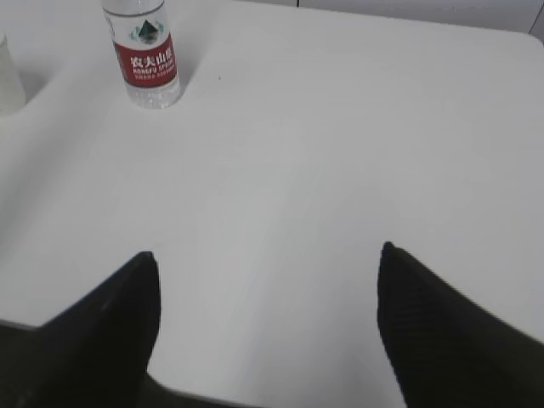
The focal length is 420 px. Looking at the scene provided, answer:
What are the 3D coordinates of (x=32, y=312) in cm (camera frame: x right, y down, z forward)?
(-19.5, 10.0, 34.0)

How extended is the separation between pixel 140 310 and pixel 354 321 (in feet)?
0.878

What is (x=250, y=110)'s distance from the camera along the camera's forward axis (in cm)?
50.2

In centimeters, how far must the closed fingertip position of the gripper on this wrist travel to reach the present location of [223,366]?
22.6

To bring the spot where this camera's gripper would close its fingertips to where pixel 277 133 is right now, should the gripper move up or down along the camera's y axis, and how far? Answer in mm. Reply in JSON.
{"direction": "up", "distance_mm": 88}

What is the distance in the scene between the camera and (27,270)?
36.3 centimetres

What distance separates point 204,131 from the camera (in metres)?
0.479

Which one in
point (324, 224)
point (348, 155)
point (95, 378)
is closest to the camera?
point (95, 378)

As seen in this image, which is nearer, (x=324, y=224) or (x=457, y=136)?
(x=324, y=224)

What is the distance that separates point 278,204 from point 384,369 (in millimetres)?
173

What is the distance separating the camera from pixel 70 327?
80 millimetres

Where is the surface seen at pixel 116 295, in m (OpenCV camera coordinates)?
(-0.035, 0.023, 0.092)

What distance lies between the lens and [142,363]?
0.105 metres

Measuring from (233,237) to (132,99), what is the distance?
22.7 centimetres

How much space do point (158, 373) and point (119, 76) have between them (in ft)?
1.246

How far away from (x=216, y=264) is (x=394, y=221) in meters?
0.174

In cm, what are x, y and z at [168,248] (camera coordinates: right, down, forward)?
(-9.6, 5.4, 37.9)

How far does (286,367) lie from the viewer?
31.7 cm

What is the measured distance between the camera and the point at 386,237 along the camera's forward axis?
391 millimetres

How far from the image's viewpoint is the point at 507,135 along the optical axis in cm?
48.1

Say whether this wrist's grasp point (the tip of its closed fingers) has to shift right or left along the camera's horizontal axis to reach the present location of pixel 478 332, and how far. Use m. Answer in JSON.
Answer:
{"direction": "right", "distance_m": 0.039}

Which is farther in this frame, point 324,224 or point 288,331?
point 324,224

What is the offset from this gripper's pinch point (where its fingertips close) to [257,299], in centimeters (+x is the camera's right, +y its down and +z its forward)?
(-1.3, 6.7, 22.9)

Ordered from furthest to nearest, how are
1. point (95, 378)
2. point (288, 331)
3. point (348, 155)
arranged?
point (348, 155)
point (288, 331)
point (95, 378)

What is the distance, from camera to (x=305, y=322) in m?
0.339

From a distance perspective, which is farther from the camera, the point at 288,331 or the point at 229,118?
the point at 229,118

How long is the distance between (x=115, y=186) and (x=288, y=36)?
33.7 centimetres
